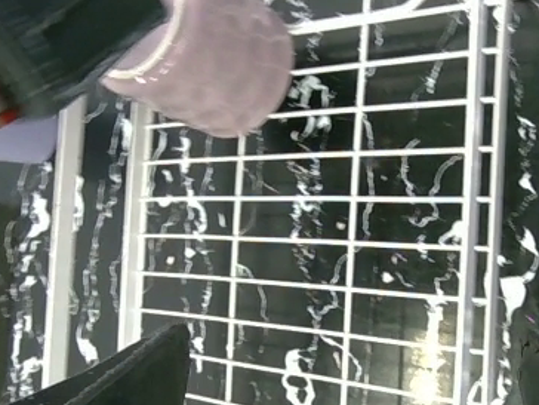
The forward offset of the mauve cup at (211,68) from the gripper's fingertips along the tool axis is 199 mm.
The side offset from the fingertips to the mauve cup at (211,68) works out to 75 mm to the left.
